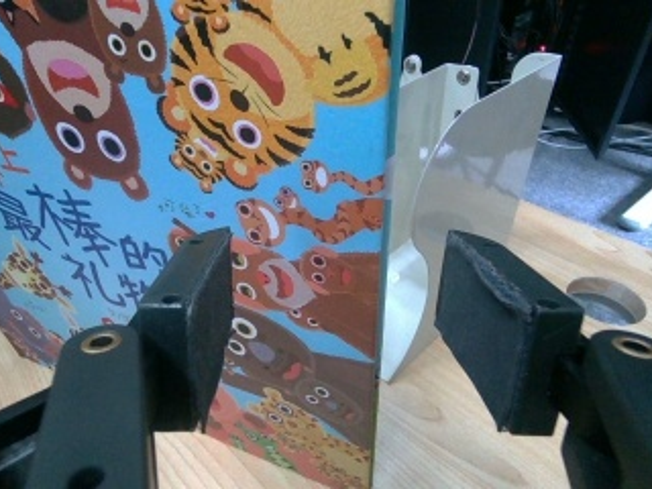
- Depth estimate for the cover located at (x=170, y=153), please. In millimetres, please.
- The cover located at (x=170, y=153) sits about 139 millimetres away.
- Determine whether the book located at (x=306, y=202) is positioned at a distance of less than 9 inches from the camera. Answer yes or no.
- yes
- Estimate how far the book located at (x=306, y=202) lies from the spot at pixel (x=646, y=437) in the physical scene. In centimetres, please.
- The distance is about 9.3 centimetres.
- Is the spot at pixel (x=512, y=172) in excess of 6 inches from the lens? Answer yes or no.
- yes
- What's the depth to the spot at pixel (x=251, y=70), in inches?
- Estimated at 4.4 inches.
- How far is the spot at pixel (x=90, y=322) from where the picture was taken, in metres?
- Somewhere near 0.231 metres.
